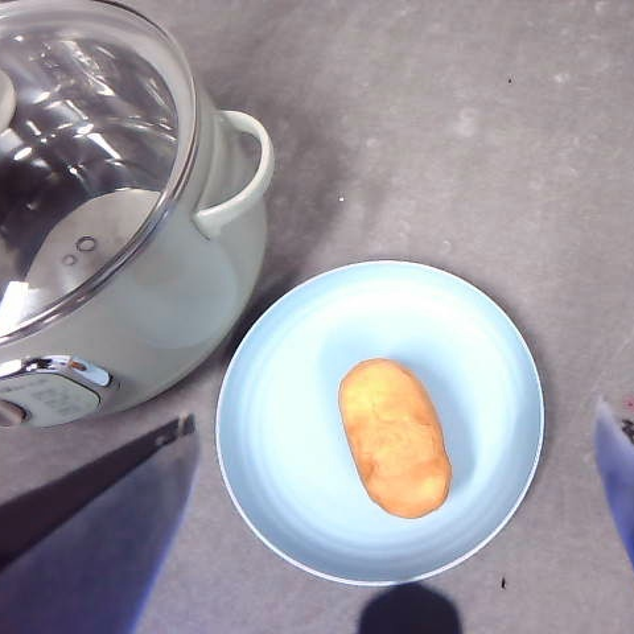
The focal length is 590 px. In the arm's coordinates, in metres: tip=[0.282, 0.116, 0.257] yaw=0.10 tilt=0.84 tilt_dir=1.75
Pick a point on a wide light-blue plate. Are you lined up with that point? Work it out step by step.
Wide light-blue plate: pixel (285, 462)
Where the gripper would land if lowered vertically: (429, 545)
Offset right in the image: about -0.089 m
Offset up in the image: about 0.047 m
Image right, in the arm's axes = (cos(yaw), sin(yaw)) = (cos(0.10), sin(0.10)) = (0.995, 0.100)
Image up, in the arm's axes = (-sin(yaw), cos(yaw)) = (-0.100, 0.995)
Move = offset right * image right + offset up * image up = -0.089 * (0.995, 0.100) + 0.047 * (-0.100, 0.995) = (-0.093, 0.038) m
New position = tip + move = (0.282, 0.116) + (-0.093, 0.038) = (0.189, 0.154) m
Length of the move = sqrt((-0.093)^2 + 0.038^2) = 0.100 m
Lined up (within 0.02 m)? 0.100 >= 0.02, so no
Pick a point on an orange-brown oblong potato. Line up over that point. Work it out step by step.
Orange-brown oblong potato: pixel (392, 437)
Where the gripper would land if lowered vertically: (429, 545)
Offset right in the image: about -0.018 m
Offset up in the image: about 0.048 m
Image right, in the arm's axes = (cos(yaw), sin(yaw)) = (cos(0.10), sin(0.10)) = (0.995, 0.100)
Image up, in the arm's axes = (-sin(yaw), cos(yaw)) = (-0.100, 0.995)
Move = offset right * image right + offset up * image up = -0.018 * (0.995, 0.100) + 0.048 * (-0.100, 0.995) = (-0.023, 0.046) m
New position = tip + move = (0.282, 0.116) + (-0.023, 0.046) = (0.259, 0.162) m
Length of the move = sqrt((-0.023)^2 + 0.046^2) = 0.051 m
Lined up before the move (within 0.02 m)? 0.051 >= 0.02, so no
